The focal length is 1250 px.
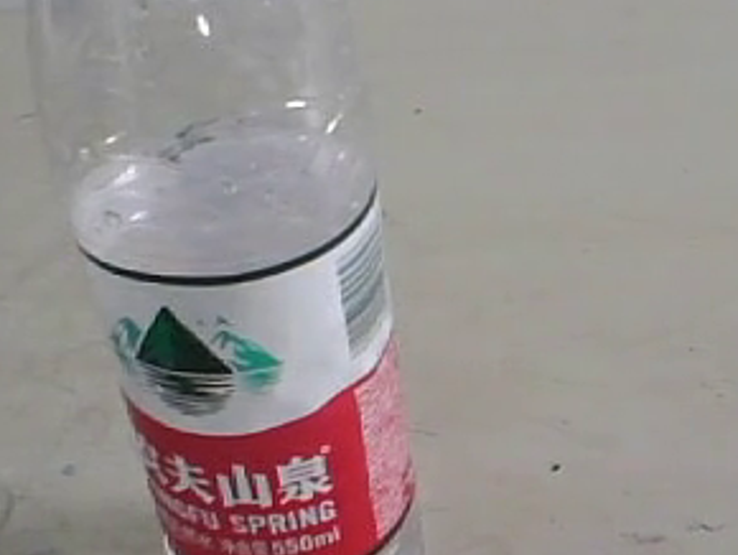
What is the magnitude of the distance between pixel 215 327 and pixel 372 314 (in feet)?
0.124

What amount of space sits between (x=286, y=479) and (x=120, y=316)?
0.176ft

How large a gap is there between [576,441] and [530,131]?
0.619 ft

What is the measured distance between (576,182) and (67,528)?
0.775 ft

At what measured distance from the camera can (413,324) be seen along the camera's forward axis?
1.413 ft

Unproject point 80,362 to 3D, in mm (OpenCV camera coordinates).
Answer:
(-99, 30, 436)

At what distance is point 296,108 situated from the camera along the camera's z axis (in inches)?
9.52

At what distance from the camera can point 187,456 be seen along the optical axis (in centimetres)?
27.8

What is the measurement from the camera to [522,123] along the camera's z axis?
1.752 ft

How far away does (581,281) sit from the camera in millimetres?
439

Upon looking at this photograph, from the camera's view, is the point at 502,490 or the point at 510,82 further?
the point at 510,82

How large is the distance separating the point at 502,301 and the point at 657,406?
0.074 metres

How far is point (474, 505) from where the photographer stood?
0.359 meters

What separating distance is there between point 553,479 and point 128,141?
18.0 centimetres

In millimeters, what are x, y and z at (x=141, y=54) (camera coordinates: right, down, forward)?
(-40, -40, 230)

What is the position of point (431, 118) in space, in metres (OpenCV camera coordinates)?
(0.027, -0.069, 0.547)

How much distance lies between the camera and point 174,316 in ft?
0.825

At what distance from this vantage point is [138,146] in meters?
0.238

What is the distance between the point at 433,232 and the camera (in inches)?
18.70

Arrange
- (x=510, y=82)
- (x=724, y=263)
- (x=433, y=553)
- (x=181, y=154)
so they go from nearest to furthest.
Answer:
(x=181, y=154) < (x=433, y=553) < (x=724, y=263) < (x=510, y=82)

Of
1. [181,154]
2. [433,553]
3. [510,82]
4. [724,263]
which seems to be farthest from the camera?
[510,82]

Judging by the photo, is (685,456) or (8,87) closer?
(685,456)

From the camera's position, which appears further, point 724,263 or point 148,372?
point 724,263
